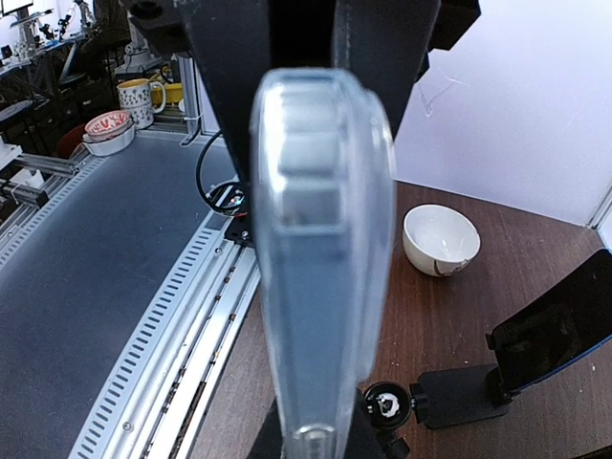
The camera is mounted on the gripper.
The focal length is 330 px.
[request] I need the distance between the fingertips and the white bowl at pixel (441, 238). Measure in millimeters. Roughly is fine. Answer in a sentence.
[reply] The gap from the gripper tips to the white bowl at pixel (441, 238) is around 437 millimeters.
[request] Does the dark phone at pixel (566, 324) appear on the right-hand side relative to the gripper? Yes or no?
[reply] Yes.
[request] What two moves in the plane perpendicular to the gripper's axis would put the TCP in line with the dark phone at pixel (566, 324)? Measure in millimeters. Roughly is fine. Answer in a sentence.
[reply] To center the dark phone at pixel (566, 324) on the tool axis, the gripper moves 214 millimeters right and 71 millimeters down.
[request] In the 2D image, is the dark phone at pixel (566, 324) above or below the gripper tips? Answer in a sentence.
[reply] The dark phone at pixel (566, 324) appears above the gripper tips in the 2D image.
